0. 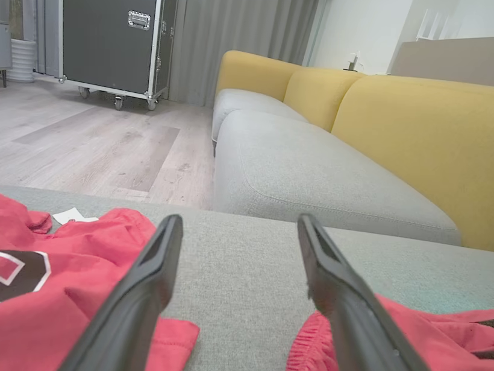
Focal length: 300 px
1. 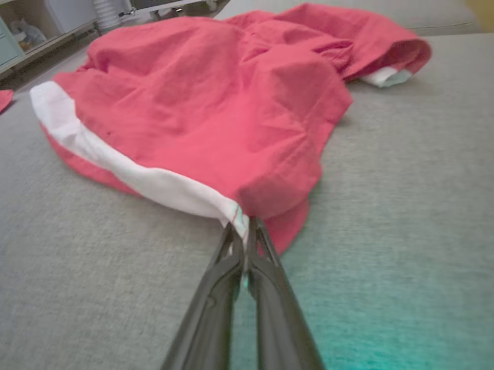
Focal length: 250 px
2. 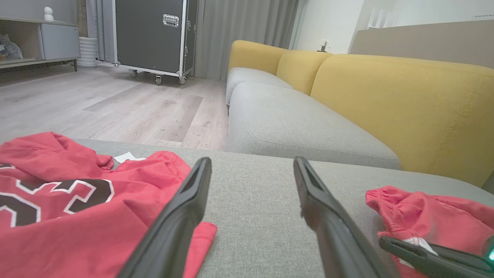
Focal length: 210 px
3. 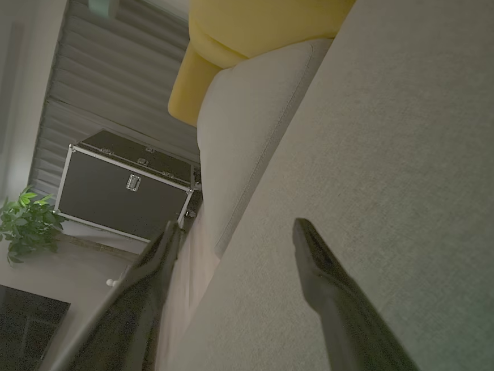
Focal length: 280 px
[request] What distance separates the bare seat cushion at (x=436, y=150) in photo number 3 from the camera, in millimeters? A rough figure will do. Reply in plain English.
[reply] The bare seat cushion at (x=436, y=150) in photo number 3 has a depth from the camera of 170 millimetres.
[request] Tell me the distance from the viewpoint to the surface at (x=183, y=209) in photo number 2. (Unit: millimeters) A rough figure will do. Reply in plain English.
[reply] The scene depth at the surface at (x=183, y=209) in photo number 2 is 74 millimetres.
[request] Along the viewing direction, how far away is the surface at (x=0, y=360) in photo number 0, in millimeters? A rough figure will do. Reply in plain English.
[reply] The z-distance from the camera to the surface at (x=0, y=360) in photo number 0 is 121 millimetres.
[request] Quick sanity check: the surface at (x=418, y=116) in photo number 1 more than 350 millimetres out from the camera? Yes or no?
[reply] no
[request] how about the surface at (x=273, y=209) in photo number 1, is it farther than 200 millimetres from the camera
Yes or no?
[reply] no
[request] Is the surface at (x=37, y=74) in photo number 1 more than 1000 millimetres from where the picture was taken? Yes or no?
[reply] yes
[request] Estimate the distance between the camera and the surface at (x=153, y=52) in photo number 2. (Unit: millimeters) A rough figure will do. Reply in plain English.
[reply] The surface at (x=153, y=52) in photo number 2 sits 2319 millimetres from the camera.
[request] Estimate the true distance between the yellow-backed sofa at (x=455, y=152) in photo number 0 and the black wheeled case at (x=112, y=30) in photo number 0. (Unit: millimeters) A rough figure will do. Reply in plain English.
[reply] The black wheeled case at (x=112, y=30) in photo number 0 lies at a distance from the yellow-backed sofa at (x=455, y=152) in photo number 0 of about 2349 millimetres.
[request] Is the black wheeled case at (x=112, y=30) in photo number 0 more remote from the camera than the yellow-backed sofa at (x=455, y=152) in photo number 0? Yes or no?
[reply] yes
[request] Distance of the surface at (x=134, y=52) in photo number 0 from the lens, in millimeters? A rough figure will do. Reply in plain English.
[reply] The camera is separated from the surface at (x=134, y=52) in photo number 0 by 2276 millimetres.
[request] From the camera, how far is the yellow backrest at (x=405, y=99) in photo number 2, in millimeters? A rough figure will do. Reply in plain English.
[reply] The distance from the camera to the yellow backrest at (x=405, y=99) in photo number 2 is 788 millimetres.
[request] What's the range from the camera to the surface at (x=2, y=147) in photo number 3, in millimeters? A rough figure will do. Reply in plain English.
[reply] The depth of the surface at (x=2, y=147) in photo number 3 is 3166 millimetres.
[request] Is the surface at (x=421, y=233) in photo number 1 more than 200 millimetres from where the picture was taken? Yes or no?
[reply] no
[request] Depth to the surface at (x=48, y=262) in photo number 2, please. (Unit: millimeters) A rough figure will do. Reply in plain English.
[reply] Relative to the camera, the surface at (x=48, y=262) in photo number 2 sits at a depth of 129 millimetres.
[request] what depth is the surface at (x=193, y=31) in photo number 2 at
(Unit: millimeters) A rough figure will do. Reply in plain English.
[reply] From where the picture was taken, the surface at (x=193, y=31) in photo number 2 is about 2807 millimetres away.
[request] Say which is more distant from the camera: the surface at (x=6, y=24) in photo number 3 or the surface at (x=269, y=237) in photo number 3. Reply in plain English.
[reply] Of the surface at (x=6, y=24) in photo number 3 and the surface at (x=269, y=237) in photo number 3, the more distant from the viewpoint is the surface at (x=6, y=24) in photo number 3.
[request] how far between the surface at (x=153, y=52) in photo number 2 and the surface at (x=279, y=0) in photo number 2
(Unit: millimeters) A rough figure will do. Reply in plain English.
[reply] distance from the surface at (x=153, y=52) in photo number 2 to the surface at (x=279, y=0) in photo number 2 is roughly 2126 millimetres
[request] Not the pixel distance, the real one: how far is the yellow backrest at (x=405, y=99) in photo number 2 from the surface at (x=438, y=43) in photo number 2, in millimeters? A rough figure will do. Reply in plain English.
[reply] A string stretched from the yellow backrest at (x=405, y=99) in photo number 2 to the surface at (x=438, y=43) in photo number 2 would measure 522 millimetres.
